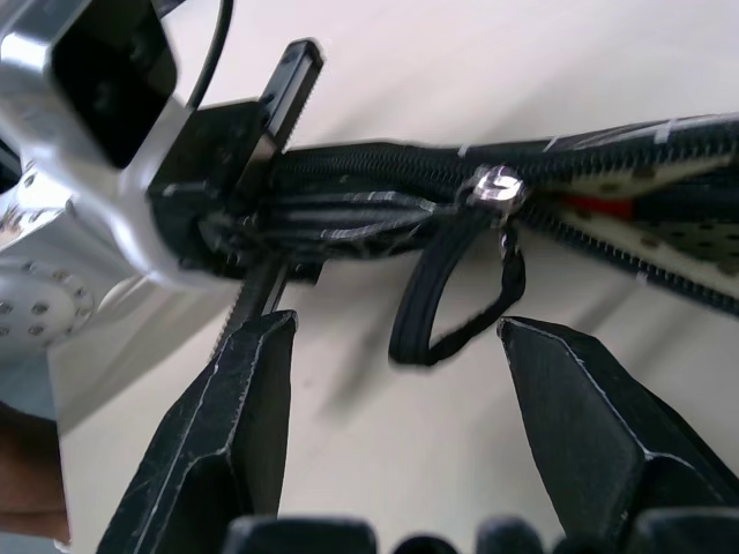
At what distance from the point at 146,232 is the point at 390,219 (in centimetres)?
7.3

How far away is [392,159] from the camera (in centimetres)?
12.1

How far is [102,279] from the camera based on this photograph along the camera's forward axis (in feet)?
0.645

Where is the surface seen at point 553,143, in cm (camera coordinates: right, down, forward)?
(4.3, -3.0, 10.3)

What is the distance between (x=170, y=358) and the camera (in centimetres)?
20.9

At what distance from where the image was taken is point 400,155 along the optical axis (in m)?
0.121

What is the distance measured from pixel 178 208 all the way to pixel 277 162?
0.111 ft

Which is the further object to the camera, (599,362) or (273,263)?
(273,263)

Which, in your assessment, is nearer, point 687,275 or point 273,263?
point 687,275

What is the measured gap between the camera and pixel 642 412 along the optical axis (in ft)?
0.207

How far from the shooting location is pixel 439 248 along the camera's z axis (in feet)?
0.328

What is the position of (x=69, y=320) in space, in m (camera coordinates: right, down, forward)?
(-0.130, 0.020, 0.200)

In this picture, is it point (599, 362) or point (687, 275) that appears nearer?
point (599, 362)

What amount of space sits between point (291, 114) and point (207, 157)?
0.036 meters

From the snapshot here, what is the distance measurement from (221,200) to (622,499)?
0.109 meters

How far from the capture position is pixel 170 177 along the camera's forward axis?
127 millimetres

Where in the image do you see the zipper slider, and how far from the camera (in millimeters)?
[495, 185], 100 millimeters

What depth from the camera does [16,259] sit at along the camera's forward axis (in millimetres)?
167
